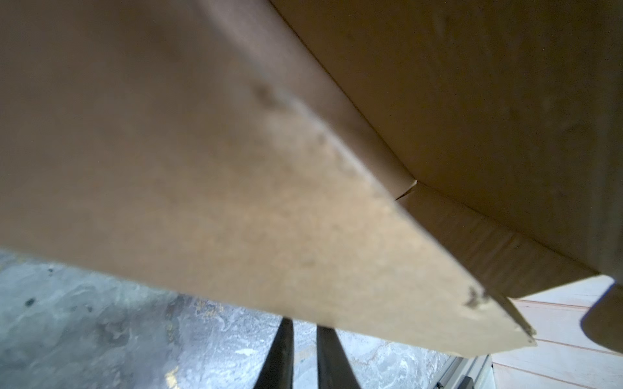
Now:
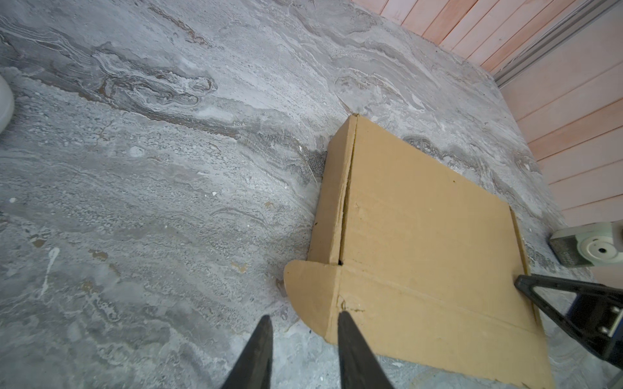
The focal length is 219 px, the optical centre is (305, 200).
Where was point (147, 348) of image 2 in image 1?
out of view
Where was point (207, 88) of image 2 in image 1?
out of view
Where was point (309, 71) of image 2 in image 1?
out of view
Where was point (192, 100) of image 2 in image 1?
out of view
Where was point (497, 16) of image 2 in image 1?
out of view
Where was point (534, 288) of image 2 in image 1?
moved
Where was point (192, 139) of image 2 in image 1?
out of view
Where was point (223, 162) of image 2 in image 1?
out of view
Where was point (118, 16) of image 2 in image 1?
out of view
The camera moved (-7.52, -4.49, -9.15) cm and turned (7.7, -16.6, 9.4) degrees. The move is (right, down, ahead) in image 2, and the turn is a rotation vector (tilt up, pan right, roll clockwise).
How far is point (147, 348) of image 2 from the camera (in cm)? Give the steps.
Same point in image 1: out of view, so can't triangulate
Depth by eye ≈ 14.8 cm
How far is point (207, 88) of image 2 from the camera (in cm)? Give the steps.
Same point in image 1: out of view, so can't triangulate
Depth by eye ≈ 23.7 cm
